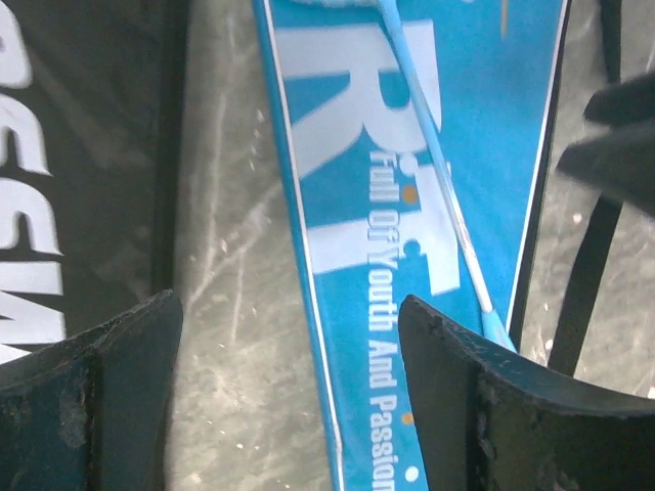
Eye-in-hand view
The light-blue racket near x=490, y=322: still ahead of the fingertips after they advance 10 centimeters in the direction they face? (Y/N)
N
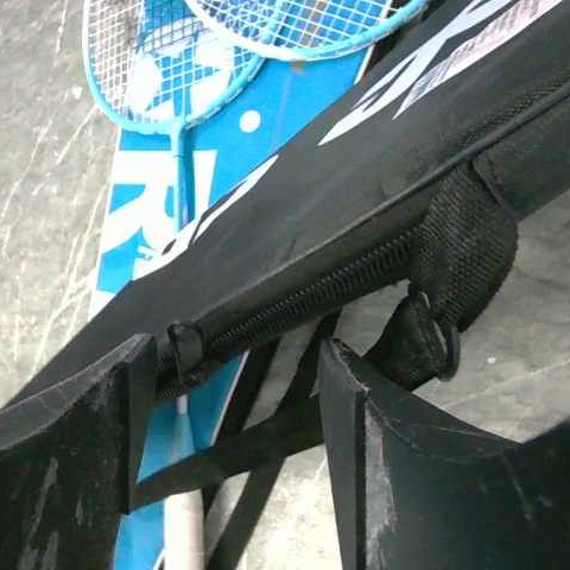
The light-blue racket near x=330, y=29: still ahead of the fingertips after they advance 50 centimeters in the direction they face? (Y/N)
N
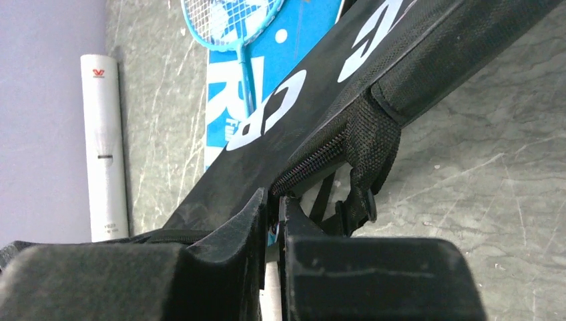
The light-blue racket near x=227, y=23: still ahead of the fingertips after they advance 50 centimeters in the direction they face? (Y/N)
N
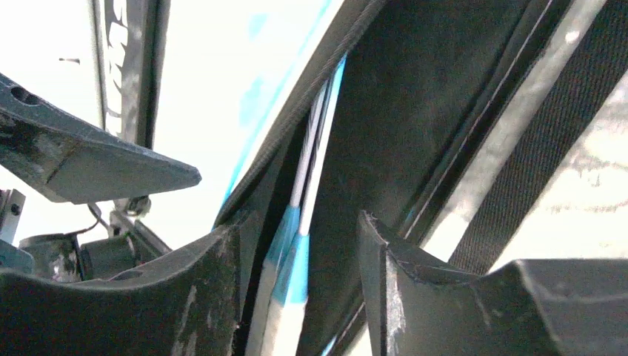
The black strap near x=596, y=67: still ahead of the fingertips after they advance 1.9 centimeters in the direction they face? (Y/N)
Y
